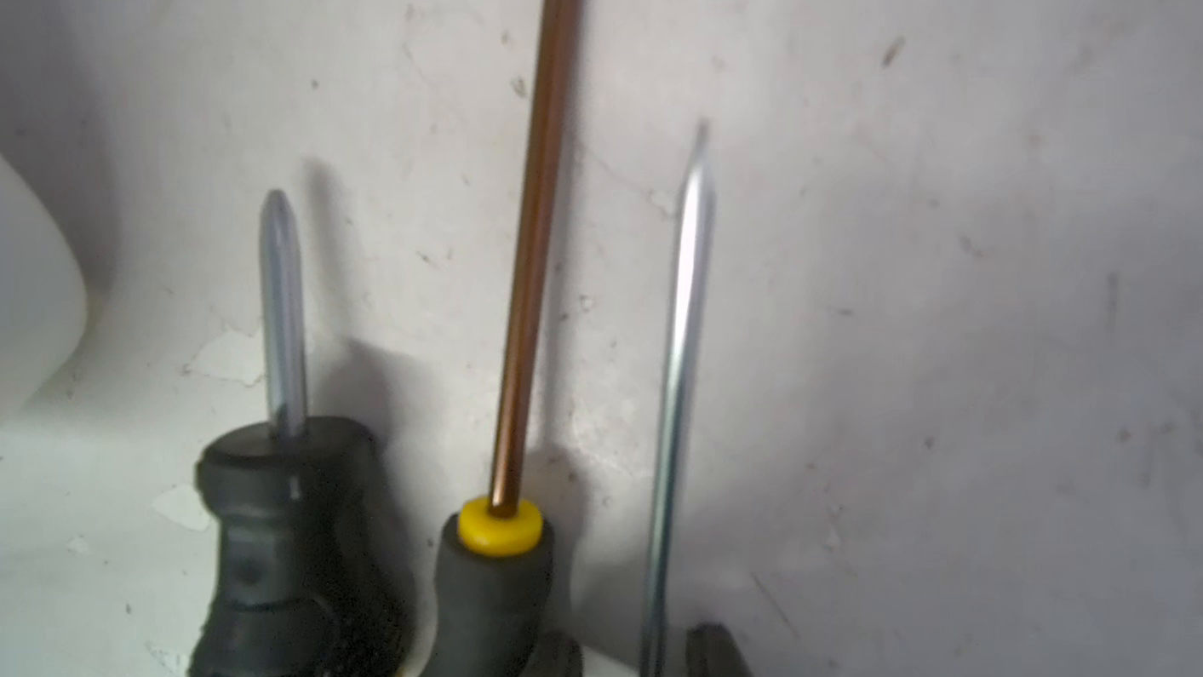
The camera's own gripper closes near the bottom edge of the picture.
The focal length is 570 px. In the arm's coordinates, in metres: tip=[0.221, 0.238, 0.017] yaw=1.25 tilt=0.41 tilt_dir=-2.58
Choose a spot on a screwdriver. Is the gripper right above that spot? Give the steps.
Screwdriver: at (302, 646)
Spot straight below the gripper: (635, 666)
Gap right in the image ~ -0.050 m
Gap up in the image ~ 0.005 m
Image right, in the arm's axes = (cos(yaw), sin(yaw)) = (cos(1.25), sin(1.25)) = (0.315, 0.949)
Image up, in the arm's axes = (-sin(yaw), cos(yaw)) = (-0.949, 0.315)
Move = gap right * image right + gap up * image up = -0.050 * (0.315, 0.949) + 0.005 * (-0.949, 0.315) = (-0.020, -0.046) m
Goal = tip + move = (0.221, 0.238) + (-0.020, -0.046) = (0.201, 0.192) m
Length of the move = sqrt((-0.020)**2 + (-0.046)**2) = 0.050 m
Lined up (within 0.02 m)? 0.050 >= 0.02, so no
